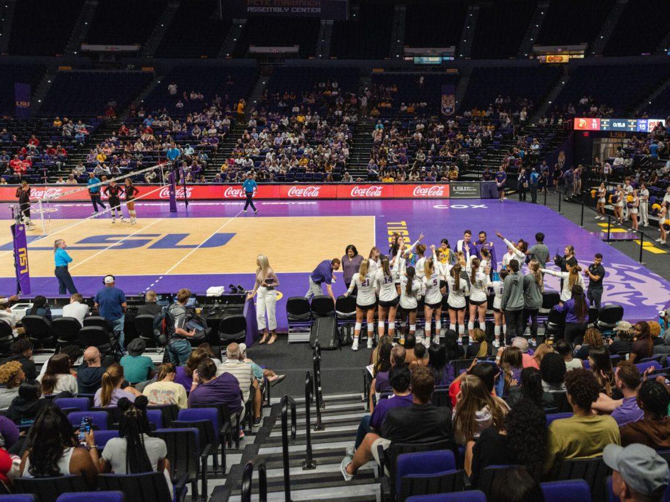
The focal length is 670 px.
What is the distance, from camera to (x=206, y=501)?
6711 millimetres

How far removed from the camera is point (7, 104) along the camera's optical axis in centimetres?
4784

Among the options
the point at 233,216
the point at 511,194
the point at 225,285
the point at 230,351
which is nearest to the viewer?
the point at 230,351

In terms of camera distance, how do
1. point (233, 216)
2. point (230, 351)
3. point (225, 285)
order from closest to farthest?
point (230, 351), point (225, 285), point (233, 216)

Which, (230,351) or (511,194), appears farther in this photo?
(511,194)

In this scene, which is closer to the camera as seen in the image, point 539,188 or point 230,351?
point 230,351

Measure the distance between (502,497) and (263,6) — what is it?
48.3 meters

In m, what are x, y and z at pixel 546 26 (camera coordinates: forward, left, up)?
(51.98, -16.47, 17.47)

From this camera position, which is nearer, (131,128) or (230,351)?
(230,351)

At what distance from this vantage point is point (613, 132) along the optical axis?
40073 mm

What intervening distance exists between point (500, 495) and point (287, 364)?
9075mm

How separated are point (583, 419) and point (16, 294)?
610 inches

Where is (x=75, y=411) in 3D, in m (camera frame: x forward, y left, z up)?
(7.17, 2.76, -1.71)

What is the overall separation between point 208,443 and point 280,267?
43.5 ft

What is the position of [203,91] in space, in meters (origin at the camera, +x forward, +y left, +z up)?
(48.89, 9.53, 11.56)

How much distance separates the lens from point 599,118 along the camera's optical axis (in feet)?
127

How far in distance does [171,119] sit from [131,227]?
18.4 metres

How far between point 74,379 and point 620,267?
637 inches

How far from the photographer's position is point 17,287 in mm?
18079

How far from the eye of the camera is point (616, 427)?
17.9 ft

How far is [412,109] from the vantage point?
152 ft

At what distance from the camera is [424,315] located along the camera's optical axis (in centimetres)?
1423

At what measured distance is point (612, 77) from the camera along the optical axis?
45.3m
